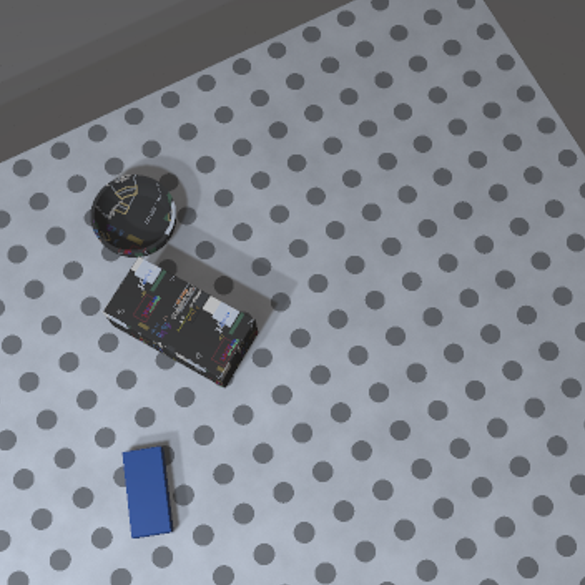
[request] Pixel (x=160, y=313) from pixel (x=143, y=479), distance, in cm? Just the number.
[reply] 19.4
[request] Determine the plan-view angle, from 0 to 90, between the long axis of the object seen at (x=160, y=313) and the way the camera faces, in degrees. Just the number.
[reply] 56
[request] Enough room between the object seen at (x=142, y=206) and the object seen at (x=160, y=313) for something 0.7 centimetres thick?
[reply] yes
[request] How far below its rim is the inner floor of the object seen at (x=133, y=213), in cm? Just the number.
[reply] 3.2
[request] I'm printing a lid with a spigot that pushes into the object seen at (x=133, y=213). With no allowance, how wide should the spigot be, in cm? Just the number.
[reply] 9.6
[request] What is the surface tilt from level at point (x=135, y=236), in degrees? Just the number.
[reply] 0
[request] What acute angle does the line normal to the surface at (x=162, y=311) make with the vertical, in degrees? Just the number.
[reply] 0
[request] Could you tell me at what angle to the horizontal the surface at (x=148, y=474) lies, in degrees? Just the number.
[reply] 0
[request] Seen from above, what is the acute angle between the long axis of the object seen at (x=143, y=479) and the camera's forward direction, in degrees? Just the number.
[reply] 4
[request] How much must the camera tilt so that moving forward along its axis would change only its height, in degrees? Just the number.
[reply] 18
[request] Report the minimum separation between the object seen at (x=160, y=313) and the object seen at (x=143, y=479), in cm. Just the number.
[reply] 9.9
